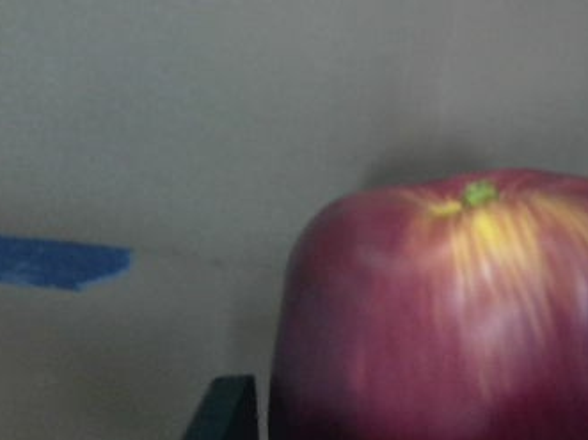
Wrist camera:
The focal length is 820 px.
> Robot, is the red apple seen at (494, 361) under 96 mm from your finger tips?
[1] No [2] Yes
2
